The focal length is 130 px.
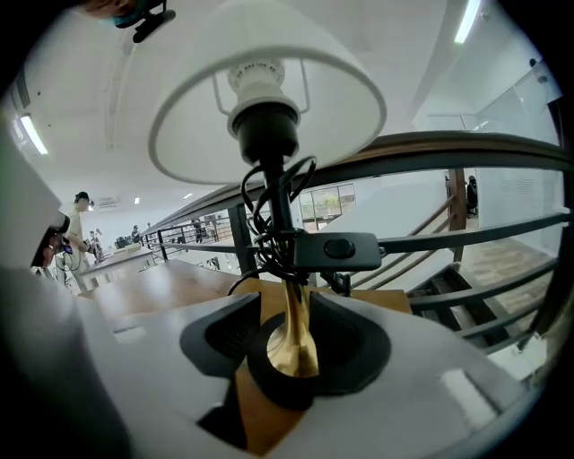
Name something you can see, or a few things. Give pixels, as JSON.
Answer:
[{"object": "dark railing", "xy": [431, 148]}]

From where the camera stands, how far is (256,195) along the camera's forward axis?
1.267ft
